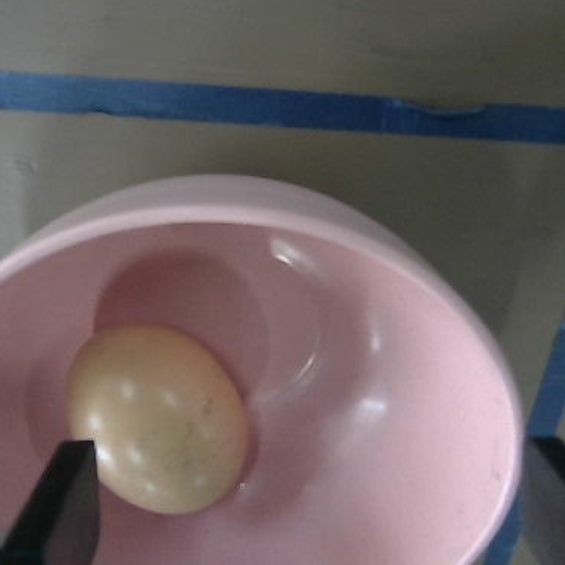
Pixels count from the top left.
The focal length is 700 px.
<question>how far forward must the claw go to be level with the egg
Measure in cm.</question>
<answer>Approximately 2.0 cm.</answer>
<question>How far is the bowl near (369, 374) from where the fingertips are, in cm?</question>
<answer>Something like 3.7 cm.</answer>
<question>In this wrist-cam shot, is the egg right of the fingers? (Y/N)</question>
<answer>N.</answer>
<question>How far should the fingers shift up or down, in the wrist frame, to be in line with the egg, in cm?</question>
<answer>Nudge it 0.6 cm up.</answer>
